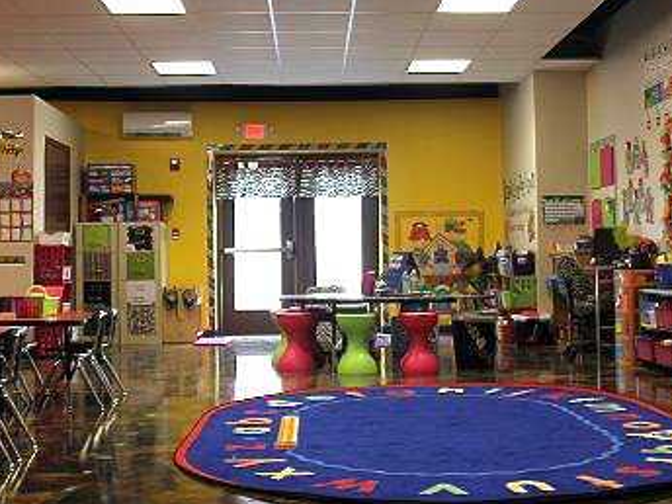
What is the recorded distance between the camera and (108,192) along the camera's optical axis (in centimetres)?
1400

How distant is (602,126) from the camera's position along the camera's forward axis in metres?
11.9

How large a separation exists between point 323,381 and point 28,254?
4564mm

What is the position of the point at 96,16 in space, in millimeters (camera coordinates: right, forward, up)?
(-2206, 9416, 2173)

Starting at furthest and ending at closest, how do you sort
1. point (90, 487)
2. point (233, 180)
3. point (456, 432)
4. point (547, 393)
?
1. point (233, 180)
2. point (547, 393)
3. point (456, 432)
4. point (90, 487)

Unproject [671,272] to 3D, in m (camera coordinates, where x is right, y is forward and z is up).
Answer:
(3.07, 9.29, -0.19)

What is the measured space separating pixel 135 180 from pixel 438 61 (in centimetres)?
483

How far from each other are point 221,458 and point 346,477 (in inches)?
35.2

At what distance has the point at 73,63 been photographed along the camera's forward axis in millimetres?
11590

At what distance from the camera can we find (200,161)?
14.4 meters

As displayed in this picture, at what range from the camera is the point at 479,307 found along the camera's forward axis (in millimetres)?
12488

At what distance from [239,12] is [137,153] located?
5425mm

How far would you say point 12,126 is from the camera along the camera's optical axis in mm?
11801

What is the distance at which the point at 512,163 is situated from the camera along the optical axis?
13.9 meters

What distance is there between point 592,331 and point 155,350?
518 centimetres

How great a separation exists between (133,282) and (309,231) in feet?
9.22

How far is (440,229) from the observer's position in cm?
1457

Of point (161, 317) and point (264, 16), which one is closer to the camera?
point (264, 16)

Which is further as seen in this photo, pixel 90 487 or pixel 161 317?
pixel 161 317

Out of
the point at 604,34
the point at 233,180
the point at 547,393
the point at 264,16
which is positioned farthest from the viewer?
the point at 233,180

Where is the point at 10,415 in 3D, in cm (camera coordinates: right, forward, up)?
(-225, 719, -113)

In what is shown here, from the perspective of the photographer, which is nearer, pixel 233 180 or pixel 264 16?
pixel 264 16

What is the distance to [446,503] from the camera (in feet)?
14.4
